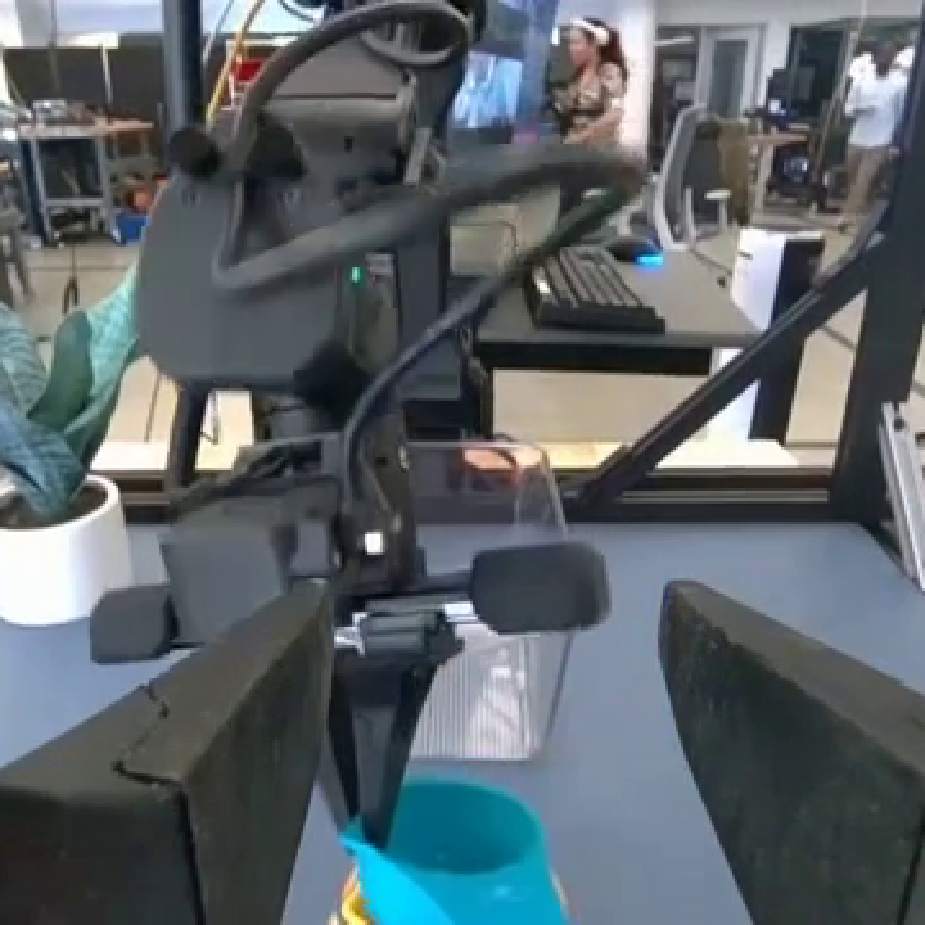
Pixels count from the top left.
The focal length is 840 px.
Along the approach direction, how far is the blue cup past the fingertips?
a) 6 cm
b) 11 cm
b
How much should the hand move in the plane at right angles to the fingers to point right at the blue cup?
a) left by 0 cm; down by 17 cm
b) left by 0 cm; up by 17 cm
a
